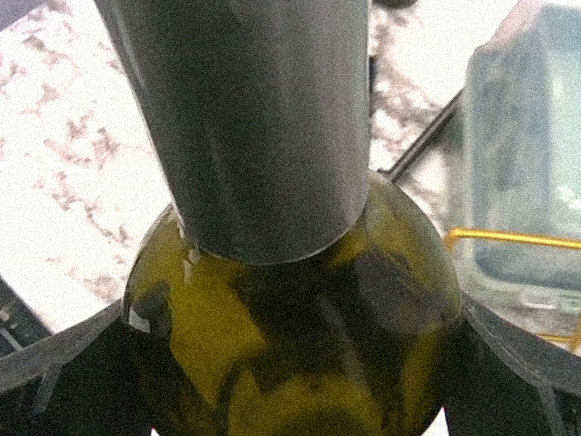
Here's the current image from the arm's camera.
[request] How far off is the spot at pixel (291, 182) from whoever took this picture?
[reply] ~0.074 meters
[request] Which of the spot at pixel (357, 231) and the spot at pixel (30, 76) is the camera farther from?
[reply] the spot at pixel (30, 76)
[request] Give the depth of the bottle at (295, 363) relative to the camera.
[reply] ~0.093 meters
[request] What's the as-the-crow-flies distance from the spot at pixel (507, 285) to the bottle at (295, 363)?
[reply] ~0.290 meters
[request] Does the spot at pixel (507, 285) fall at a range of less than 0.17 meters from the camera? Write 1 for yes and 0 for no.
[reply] 0
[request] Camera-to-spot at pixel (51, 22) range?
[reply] ~0.573 meters
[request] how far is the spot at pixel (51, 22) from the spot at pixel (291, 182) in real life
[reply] ~0.603 meters
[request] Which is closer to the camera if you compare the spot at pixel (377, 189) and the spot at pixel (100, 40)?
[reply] the spot at pixel (377, 189)
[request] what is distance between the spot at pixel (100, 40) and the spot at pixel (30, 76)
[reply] ~0.082 meters
